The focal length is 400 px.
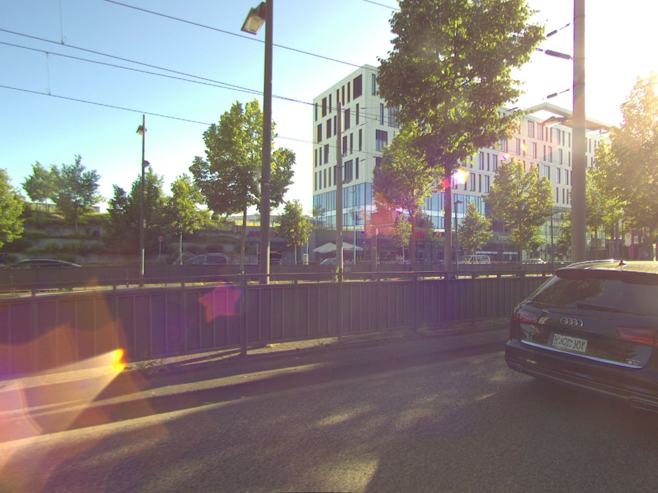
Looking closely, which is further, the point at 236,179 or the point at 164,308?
the point at 236,179

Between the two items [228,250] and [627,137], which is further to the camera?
[228,250]

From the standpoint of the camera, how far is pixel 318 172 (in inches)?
2433

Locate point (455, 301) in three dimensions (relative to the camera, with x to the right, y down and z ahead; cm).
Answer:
(220, 92, 706)

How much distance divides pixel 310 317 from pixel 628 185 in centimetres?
1200

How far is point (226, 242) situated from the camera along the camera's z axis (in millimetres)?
48774

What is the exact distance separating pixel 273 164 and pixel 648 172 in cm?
1263

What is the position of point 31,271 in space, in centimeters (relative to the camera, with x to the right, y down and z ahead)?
(-1038, 84, 1391)

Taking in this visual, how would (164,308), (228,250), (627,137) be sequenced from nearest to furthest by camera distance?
(164,308) → (627,137) → (228,250)

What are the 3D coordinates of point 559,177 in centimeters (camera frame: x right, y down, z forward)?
(4276, -1231, 7612)

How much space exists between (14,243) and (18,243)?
28cm

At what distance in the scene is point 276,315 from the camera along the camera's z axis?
5218 mm

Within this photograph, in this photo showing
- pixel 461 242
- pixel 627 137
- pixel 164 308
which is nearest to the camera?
pixel 164 308

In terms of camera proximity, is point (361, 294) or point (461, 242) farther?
point (461, 242)

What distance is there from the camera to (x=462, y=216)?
43363 mm

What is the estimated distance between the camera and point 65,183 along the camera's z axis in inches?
1516

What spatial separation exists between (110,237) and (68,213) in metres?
7.56

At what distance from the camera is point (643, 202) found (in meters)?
12.6

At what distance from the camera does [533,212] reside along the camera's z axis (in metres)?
27.6

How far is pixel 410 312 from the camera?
645cm

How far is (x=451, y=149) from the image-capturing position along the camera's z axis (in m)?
7.35

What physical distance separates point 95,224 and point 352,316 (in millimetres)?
43426

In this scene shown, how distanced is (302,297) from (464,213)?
40779mm
